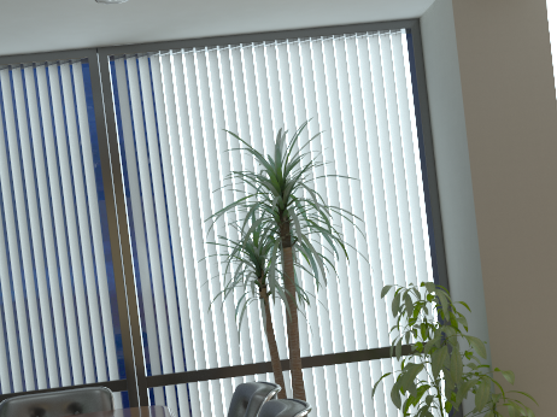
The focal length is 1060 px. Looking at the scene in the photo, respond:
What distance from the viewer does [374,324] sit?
748 centimetres

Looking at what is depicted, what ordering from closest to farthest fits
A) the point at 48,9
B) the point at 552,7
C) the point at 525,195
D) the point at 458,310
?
the point at 48,9 → the point at 525,195 → the point at 458,310 → the point at 552,7

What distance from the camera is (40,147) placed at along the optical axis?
734cm

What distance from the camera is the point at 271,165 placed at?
6768mm

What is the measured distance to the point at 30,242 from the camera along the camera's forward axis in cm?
735

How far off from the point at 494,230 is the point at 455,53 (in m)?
1.14

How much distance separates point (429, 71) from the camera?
7.41m

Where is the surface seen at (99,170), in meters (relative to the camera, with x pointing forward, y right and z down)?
(7.43, -1.24, -0.26)

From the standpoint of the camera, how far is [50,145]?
7.36m

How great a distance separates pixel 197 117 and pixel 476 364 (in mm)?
2556

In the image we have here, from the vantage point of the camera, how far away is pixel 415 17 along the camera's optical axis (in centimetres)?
753

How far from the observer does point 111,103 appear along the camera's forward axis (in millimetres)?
7317

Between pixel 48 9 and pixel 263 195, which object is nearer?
pixel 48 9

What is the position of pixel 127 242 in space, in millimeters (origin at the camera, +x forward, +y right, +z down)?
(7256, -1029, 237)

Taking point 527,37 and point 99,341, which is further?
point 99,341

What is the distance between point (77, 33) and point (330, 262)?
2.29 metres

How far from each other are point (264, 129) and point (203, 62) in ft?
2.06

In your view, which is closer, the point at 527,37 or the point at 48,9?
the point at 48,9

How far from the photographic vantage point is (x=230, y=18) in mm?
6967

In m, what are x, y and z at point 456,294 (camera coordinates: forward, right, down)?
(7.27, 1.22, 0.59)

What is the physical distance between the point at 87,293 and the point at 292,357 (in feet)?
5.48

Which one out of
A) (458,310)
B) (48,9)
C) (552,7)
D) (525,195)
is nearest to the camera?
(48,9)

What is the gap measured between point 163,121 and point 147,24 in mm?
798
